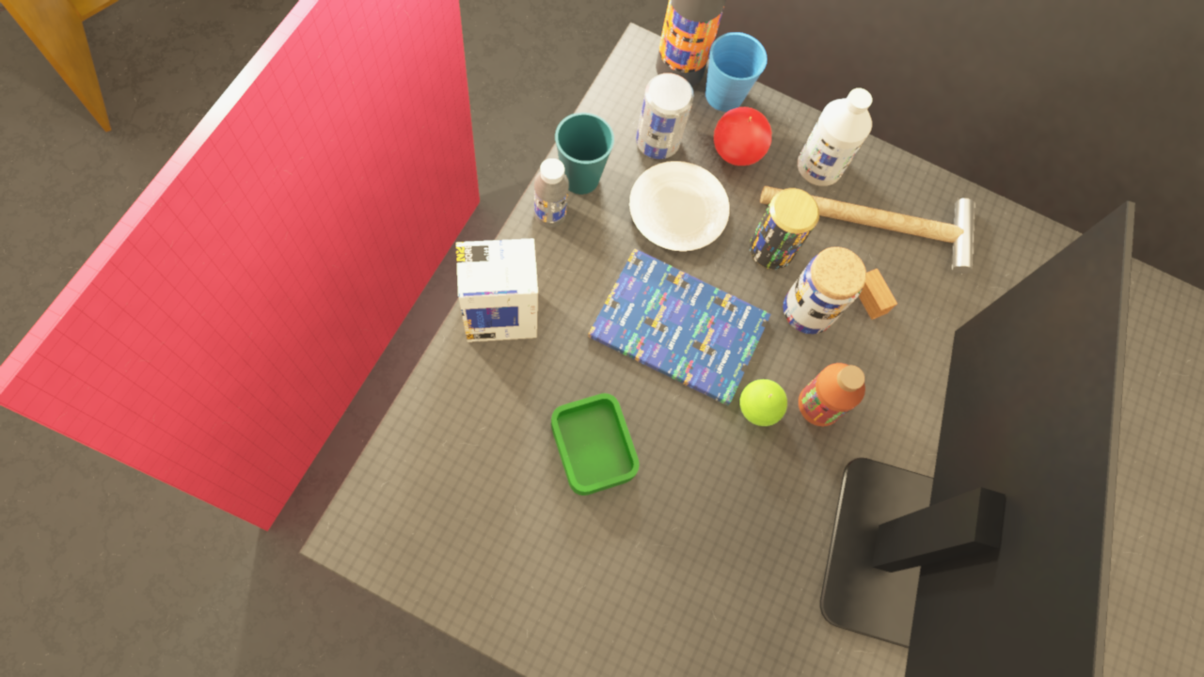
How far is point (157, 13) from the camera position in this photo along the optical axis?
7.735 ft

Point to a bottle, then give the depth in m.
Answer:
(832, 394), 1.083 m

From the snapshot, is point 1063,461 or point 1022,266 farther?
point 1022,266

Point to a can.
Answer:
(784,228)

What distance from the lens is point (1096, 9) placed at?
4.104 feet

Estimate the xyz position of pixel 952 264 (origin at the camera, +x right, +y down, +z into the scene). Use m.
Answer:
(0.506, -0.107, 1.260)

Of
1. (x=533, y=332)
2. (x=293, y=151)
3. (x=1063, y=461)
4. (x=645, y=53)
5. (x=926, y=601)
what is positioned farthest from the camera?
(x=645, y=53)

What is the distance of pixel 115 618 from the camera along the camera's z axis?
1.840 m

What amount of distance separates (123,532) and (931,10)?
1.898 m

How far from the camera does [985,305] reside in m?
1.252

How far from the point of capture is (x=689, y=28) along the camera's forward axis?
1211mm

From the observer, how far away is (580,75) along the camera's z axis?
239.8 cm

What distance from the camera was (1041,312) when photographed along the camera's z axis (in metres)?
0.906

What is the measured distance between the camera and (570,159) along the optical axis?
1159 millimetres

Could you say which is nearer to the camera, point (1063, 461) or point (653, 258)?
point (1063, 461)

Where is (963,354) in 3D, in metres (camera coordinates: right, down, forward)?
(0.447, 0.020, 1.077)

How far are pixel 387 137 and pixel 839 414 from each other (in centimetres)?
92.7

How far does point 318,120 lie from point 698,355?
0.662 m

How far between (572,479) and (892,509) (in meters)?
0.417
